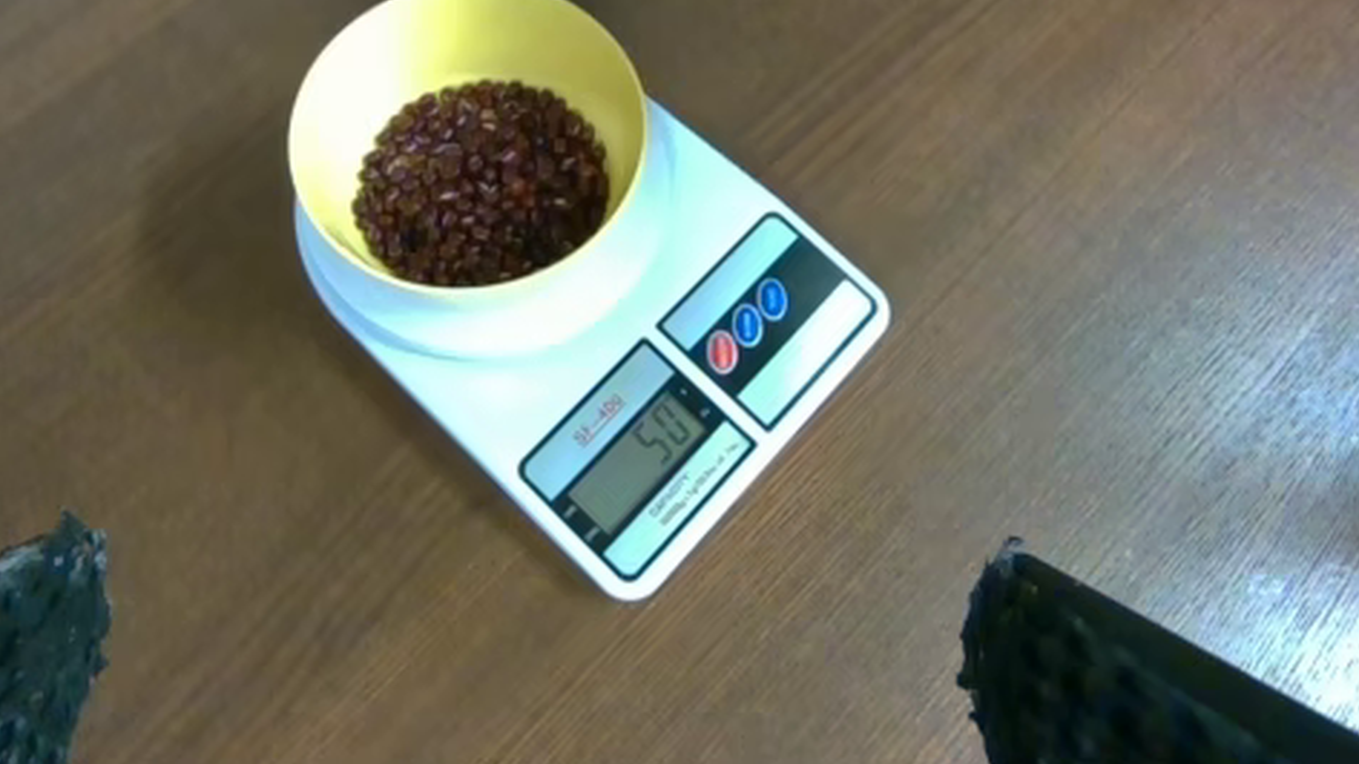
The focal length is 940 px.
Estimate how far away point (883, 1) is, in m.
0.43
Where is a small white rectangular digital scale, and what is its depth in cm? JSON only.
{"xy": [627, 423], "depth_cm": 33.3}
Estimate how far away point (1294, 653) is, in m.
0.32
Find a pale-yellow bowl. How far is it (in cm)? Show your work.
Location: (464, 33)
Endpoints: (291, 139), (647, 139)
Size in the image = 647 - 291 = 356 px
Real size ≈ 12.0 cm
Distance from the camera = focal length * real size / size in the image = 940 * 12.0 / 356 = 31.7 cm
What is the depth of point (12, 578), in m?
0.08
